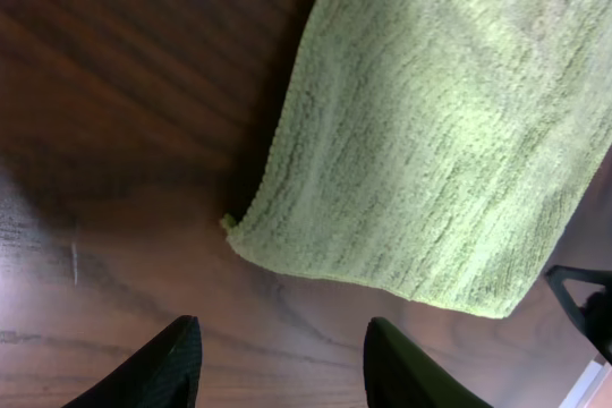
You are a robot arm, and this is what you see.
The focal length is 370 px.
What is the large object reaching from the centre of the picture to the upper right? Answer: It is a light green cloth that looks like a towel.
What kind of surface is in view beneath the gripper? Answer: It is a dark brown surface with a wood grain.
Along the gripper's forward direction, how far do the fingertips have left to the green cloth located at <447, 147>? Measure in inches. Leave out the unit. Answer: 4.1
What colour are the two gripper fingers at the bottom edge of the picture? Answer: Black
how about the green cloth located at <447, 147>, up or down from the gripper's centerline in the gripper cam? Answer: up
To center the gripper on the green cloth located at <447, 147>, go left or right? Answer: right
